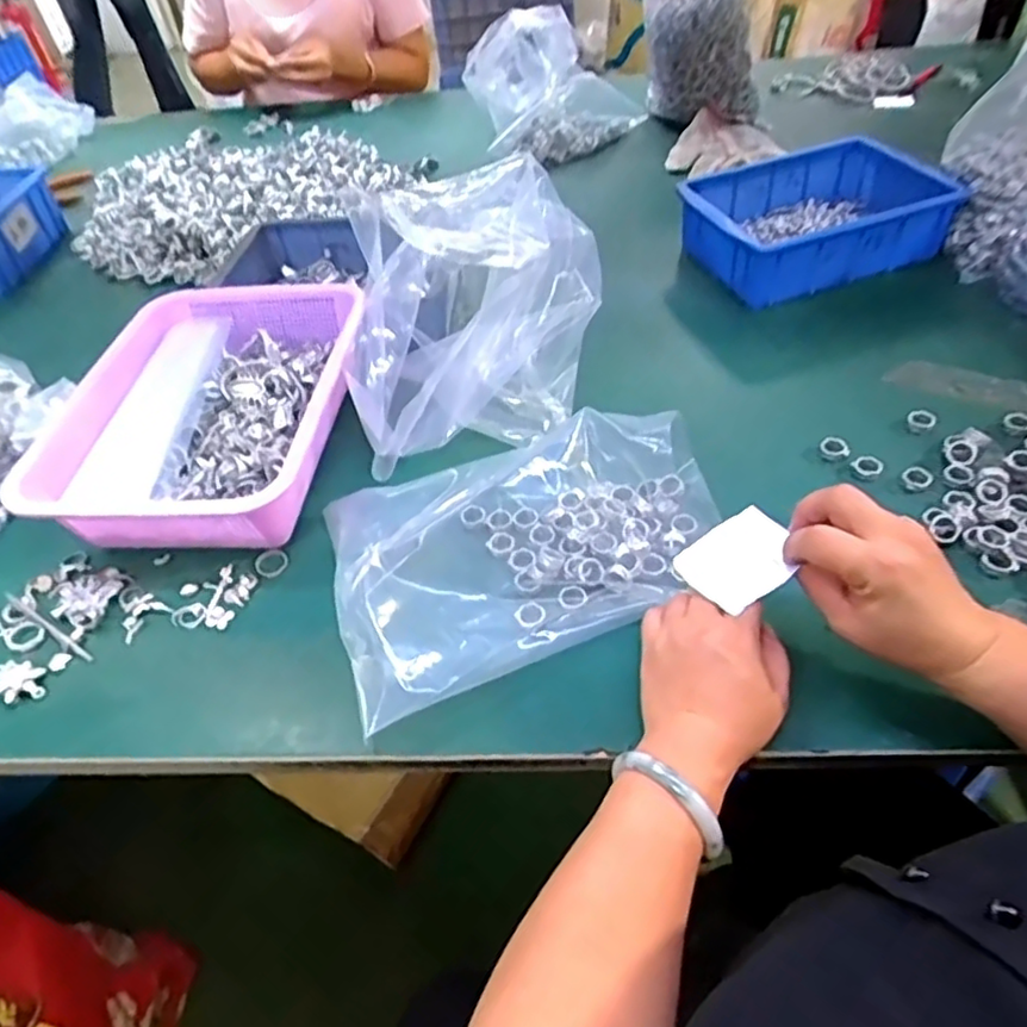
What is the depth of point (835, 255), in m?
0.750
